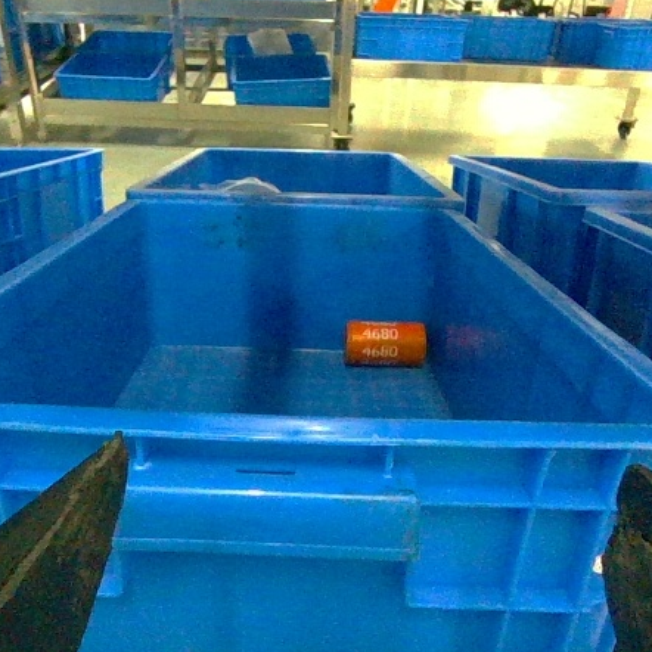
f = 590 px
For horizontal centring in the image, the large blue crate @ (49,189) has to move to the right.
Carrying the large blue crate @ (49,189) to the orange cap @ (396,344) means a horizontal move to the right in the frame.
In this photo, the way the large blue crate @ (49,189) must go, left or right, to reach the big blue crate @ (527,204) is right.
